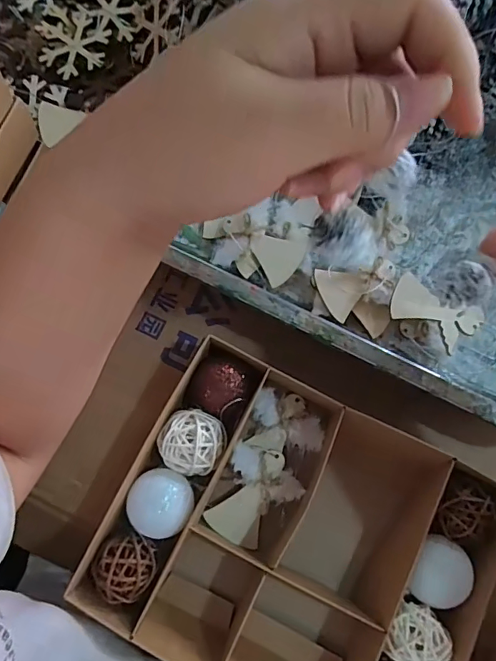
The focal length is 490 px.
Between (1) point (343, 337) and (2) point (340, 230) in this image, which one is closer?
(2) point (340, 230)

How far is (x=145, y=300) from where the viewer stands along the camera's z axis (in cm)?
34.0

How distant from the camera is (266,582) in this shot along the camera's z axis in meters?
0.302

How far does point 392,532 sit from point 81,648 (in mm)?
182

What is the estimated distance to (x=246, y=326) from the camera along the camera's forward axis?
338mm

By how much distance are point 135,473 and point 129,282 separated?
126mm

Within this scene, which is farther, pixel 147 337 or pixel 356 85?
pixel 147 337

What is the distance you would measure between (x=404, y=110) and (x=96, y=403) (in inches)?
10.36

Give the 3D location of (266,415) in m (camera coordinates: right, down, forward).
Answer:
(0.012, 0.055, 0.316)

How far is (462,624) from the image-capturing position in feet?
0.882

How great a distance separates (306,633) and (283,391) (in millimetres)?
145

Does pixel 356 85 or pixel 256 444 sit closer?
pixel 356 85

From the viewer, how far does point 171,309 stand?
1.122ft

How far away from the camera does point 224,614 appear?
292mm

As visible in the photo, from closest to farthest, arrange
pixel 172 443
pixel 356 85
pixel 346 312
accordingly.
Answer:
pixel 356 85
pixel 172 443
pixel 346 312

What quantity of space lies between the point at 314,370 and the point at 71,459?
170mm

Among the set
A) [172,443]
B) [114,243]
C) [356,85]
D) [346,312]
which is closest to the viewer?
[356,85]

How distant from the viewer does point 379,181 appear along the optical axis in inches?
8.46

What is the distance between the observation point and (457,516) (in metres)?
0.275

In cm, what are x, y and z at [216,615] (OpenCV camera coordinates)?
(-1.9, 17.0, 29.1)

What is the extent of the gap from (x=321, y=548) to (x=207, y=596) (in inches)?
2.99

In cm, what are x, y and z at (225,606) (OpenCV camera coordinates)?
(-1.4, 16.7, 29.4)

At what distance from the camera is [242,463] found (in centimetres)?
30.3
